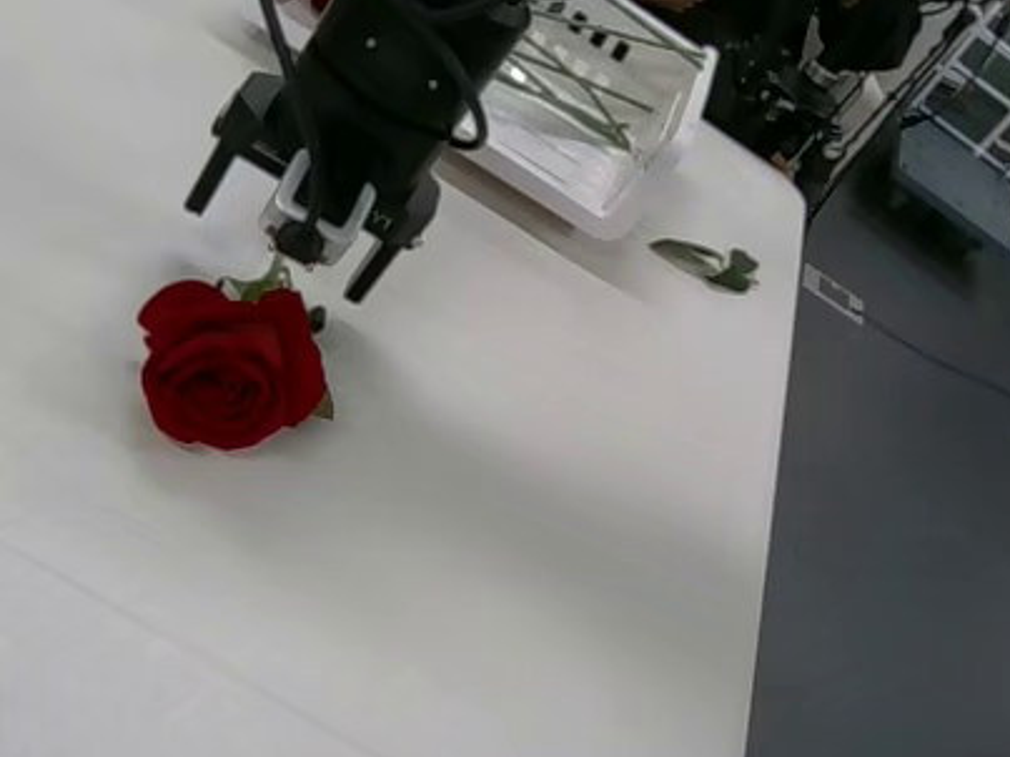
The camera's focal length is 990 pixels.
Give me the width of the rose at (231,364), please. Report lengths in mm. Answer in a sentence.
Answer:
In reality, the rose at (231,364) is 82 mm wide.
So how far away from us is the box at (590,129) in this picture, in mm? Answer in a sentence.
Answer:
The distance between the lens and the box at (590,129) is 942 mm.
